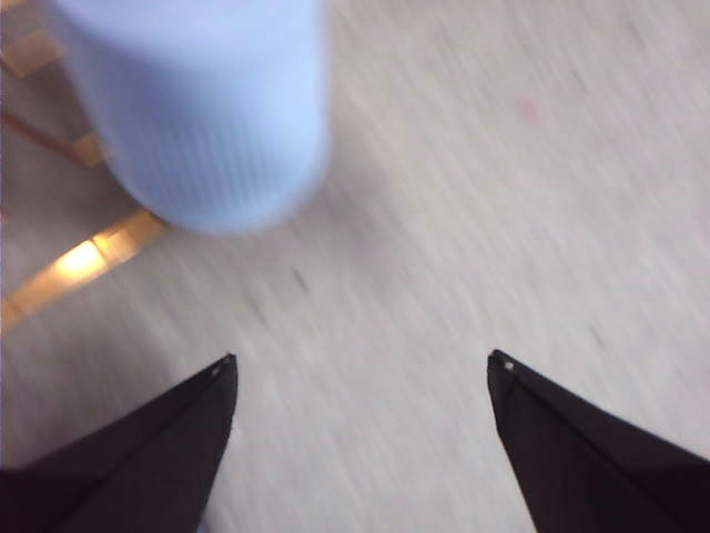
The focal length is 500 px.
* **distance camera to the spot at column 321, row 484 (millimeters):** 242
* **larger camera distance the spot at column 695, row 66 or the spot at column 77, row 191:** spot at column 695, row 66
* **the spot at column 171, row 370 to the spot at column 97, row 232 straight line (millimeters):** 72
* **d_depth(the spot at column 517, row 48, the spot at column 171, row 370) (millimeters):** 54
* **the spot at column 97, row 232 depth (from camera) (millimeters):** 232
